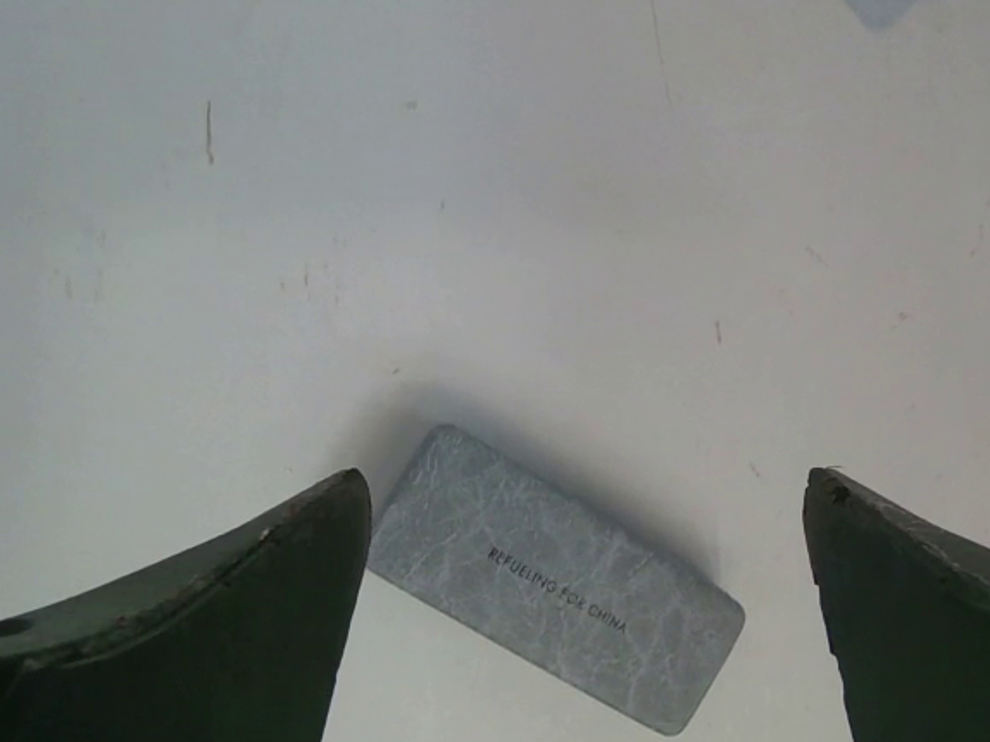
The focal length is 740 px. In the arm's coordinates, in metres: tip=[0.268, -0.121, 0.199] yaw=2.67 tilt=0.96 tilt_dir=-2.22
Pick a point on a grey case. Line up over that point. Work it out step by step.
Grey case: at (490, 546)
Spot straight below the gripper: (491, 463)
Offset right in the picture ≈ 0.000 m
Offset up in the picture ≈ -0.034 m
Picture right, in the arm's axes = (cos(yaw), sin(yaw)) = (cos(2.67), sin(2.67)) = (-0.891, 0.454)
Picture up, in the arm's axes = (-sin(yaw), cos(yaw)) = (-0.454, -0.891)
Move = offset right · picture right + offset up · picture up = 0.000 · (-0.891, 0.454) + (-0.034) · (-0.454, -0.891) = (0.015, 0.030) m
Target = tip + move = (0.268, -0.121) + (0.015, 0.030) = (0.283, -0.091) m
Distance to move = √(0.015² + 0.030²) = 0.034 m
Lined up to begin with (within 0.02 m)? 0.034 ≥ 0.02, so no
